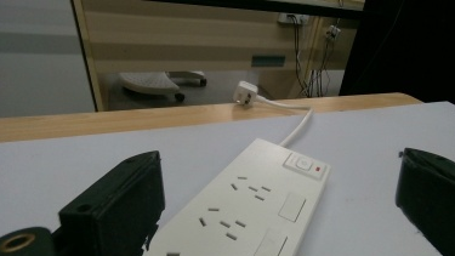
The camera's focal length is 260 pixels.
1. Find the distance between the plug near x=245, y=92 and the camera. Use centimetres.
~43.6 cm.
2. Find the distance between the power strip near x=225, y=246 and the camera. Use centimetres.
~17.1 cm.
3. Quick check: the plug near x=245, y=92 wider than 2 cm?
Yep.
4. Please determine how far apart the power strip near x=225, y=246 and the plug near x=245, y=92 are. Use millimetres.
~305 mm.
